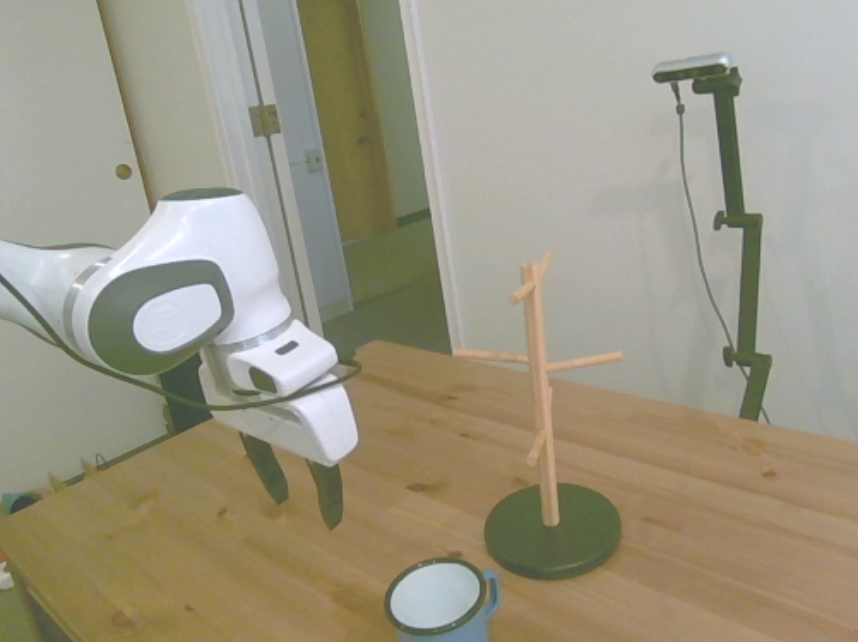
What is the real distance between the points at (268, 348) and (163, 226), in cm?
13.7
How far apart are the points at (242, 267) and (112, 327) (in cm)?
11.4
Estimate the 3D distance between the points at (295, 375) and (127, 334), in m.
0.136
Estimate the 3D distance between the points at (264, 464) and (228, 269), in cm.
24.7
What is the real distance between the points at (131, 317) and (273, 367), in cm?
12.5
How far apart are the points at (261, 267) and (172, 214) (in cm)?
8.4
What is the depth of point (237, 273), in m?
0.579
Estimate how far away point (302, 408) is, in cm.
58.3
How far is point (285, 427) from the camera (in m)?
0.629
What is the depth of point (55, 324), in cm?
54.6
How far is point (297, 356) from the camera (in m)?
0.597
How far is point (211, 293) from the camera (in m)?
0.547
